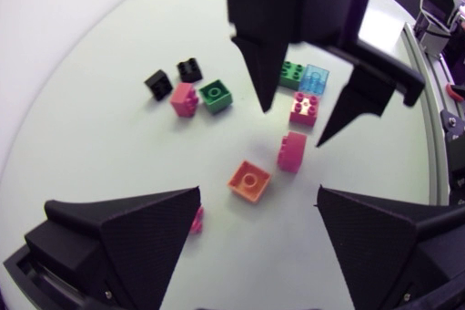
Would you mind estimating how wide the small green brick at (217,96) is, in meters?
The real-world width of the small green brick at (217,96) is close to 0.03 meters.
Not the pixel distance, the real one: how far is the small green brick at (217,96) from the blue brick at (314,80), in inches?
The actual distance between the small green brick at (217,96) and the blue brick at (314,80) is close to 5 inches.
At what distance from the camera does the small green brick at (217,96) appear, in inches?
In camera coordinates, the small green brick at (217,96) has a depth of 10 inches.
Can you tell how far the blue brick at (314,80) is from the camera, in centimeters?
From the viewpoint of this photo, the blue brick at (314,80) is 25 centimeters away.
